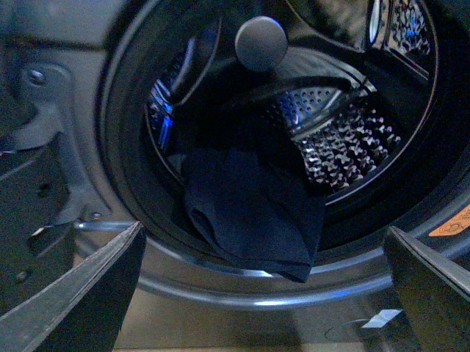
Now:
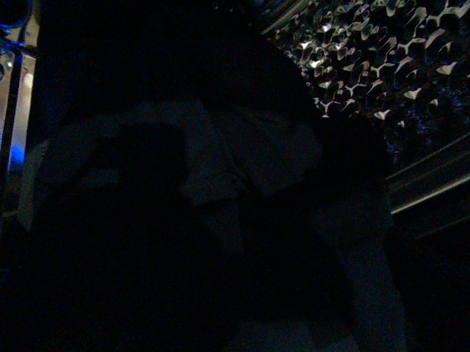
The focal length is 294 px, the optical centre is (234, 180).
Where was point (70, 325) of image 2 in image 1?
on the gripper
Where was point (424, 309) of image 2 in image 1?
on the gripper
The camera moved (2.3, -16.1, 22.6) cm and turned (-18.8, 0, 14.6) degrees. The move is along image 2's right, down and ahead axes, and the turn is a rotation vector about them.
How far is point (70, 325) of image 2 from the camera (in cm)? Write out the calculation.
In image 1: it moves with the camera, so can't triangulate
Depth ≈ 6.3 cm
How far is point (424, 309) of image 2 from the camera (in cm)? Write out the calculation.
In image 1: it moves with the camera, so can't triangulate
Depth ≈ 8.2 cm
